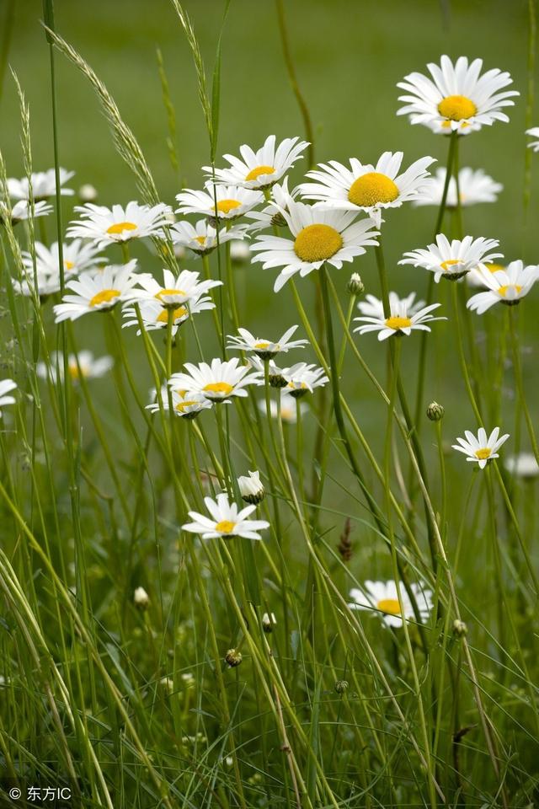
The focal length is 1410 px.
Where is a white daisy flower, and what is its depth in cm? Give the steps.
Pixel: (368, 184)
Edges: (301, 189), (429, 175)
Size in the image = √((429 - 301)² + (189 - 175)²) = 129 px
Actual size ≈ 4.6 cm
Depth = focal length · actual size / size in the image = 1410 · 4.6 / 129 = 50.3 cm
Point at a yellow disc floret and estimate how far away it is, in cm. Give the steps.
Pixel: (317, 243)
Edges: (294, 249), (342, 237)
Size in the image = √((342 - 294)² + (249 - 237)²) = 49 px
Actual size ≈ 1.7 cm
Depth = focal length · actual size / size in the image = 1410 · 1.7 / 49 = 48.9 cm
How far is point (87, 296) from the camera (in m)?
0.495
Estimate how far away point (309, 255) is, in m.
0.488
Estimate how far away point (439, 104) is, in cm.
55.2
